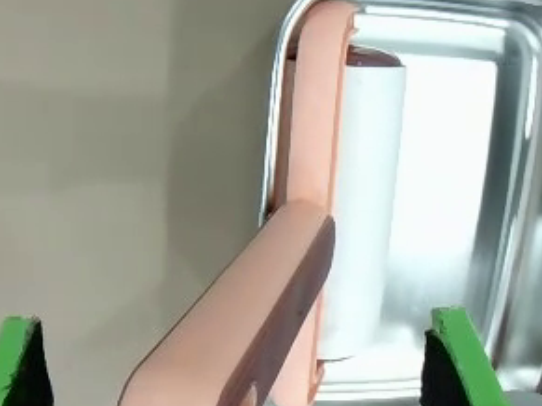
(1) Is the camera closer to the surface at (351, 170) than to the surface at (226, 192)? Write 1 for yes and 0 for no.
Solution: 1
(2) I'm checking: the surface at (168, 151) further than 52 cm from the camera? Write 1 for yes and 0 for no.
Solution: 0
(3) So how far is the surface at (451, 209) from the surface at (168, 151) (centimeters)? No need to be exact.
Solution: 11
